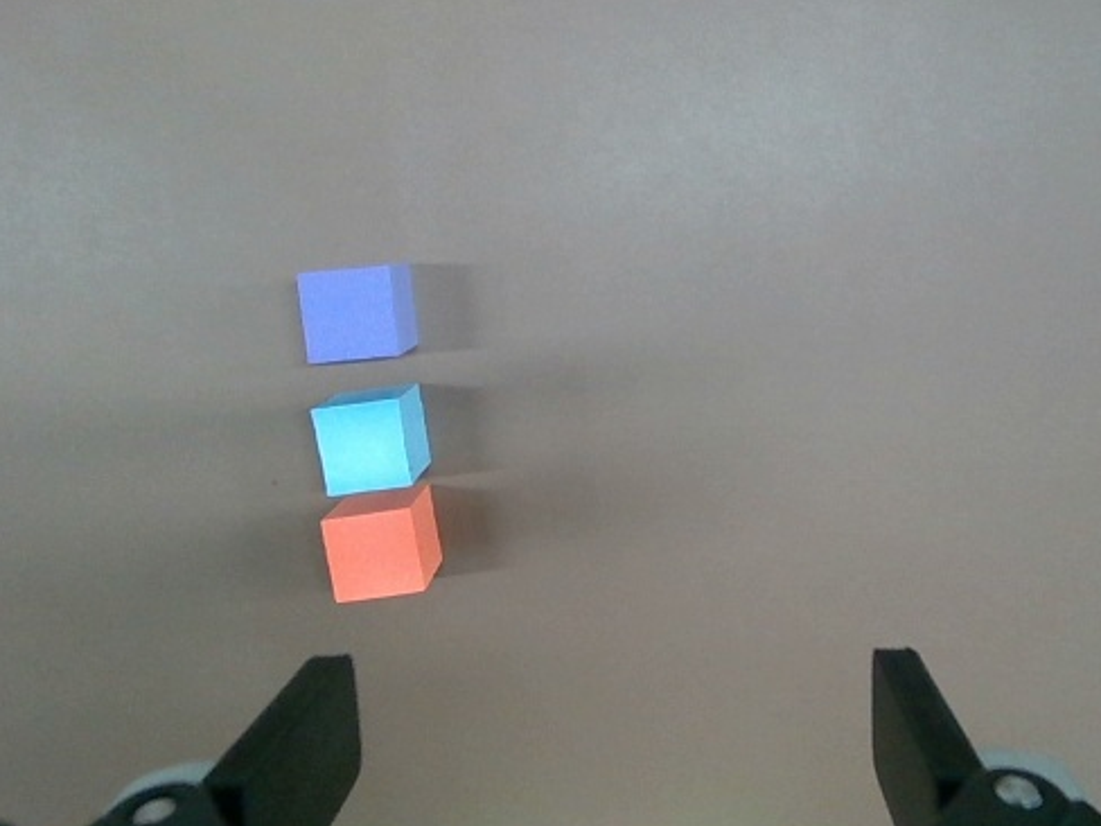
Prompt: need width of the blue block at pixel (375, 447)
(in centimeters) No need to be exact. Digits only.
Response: 7

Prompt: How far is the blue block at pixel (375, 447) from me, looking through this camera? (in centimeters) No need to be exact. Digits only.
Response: 58

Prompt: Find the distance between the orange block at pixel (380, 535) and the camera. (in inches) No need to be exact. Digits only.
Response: 23

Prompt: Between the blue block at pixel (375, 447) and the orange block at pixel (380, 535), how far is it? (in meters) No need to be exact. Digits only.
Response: 0.06

